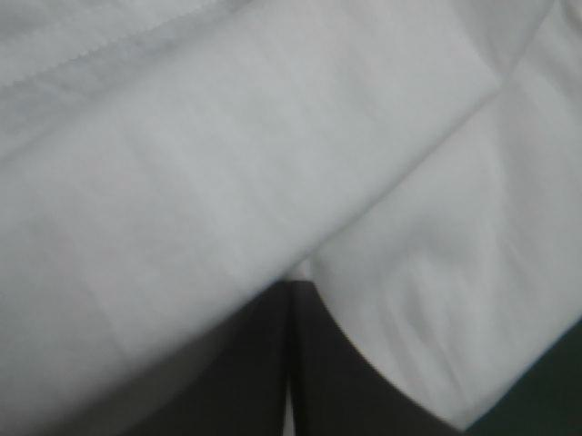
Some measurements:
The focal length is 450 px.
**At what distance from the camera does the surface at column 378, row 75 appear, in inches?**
roughly 5.1 in

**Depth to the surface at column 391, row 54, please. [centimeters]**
roughly 13.3 cm

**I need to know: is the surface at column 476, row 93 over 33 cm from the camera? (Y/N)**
N

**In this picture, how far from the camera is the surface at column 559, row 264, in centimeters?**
roughly 15.6 cm

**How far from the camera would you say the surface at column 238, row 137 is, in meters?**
roughly 0.112 m

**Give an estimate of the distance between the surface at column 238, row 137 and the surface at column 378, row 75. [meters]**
roughly 0.047 m

